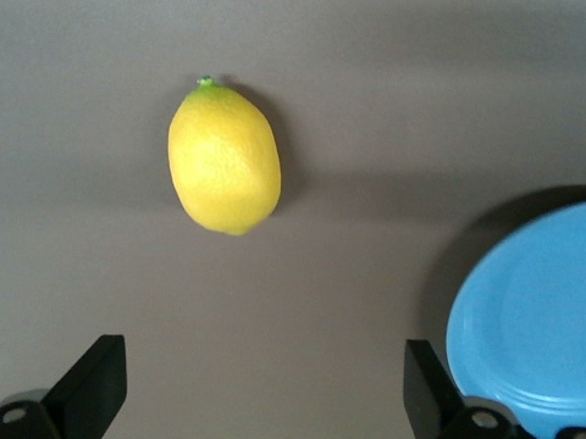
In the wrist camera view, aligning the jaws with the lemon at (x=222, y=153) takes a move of 28mm left and 70mm up.
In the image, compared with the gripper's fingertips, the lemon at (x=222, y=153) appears higher.
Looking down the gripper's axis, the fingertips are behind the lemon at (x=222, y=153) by 91mm.
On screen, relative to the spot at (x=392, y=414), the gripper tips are higher.
